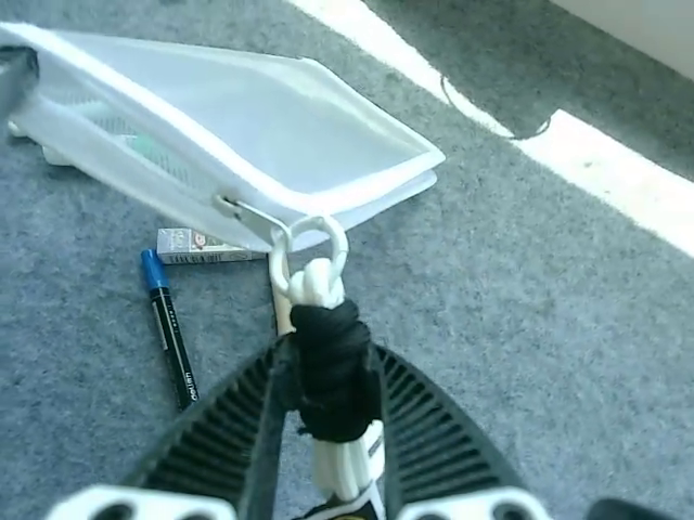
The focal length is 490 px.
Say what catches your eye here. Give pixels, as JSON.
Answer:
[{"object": "pull cord", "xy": [316, 286]}]

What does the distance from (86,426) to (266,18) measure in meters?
0.301

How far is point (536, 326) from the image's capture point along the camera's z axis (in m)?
0.309

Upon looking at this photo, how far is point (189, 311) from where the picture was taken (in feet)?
0.895

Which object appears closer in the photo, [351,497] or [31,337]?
[351,497]

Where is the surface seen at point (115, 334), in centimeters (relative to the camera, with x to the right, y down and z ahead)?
(-13.0, 3.9, 26.1)

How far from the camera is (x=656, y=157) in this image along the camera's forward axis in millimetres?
388

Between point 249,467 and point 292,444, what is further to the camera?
point 292,444

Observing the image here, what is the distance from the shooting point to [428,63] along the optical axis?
0.383 metres

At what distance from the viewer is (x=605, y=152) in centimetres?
38.0

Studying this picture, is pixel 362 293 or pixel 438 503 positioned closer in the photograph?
pixel 438 503

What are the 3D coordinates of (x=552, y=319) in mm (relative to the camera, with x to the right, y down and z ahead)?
(123, 37, 313)

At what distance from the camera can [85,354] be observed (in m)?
0.254

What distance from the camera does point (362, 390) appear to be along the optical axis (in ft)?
0.395

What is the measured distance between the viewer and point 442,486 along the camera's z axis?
80mm

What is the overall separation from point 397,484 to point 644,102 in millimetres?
437

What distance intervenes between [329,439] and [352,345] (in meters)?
0.027

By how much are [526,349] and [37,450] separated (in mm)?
268
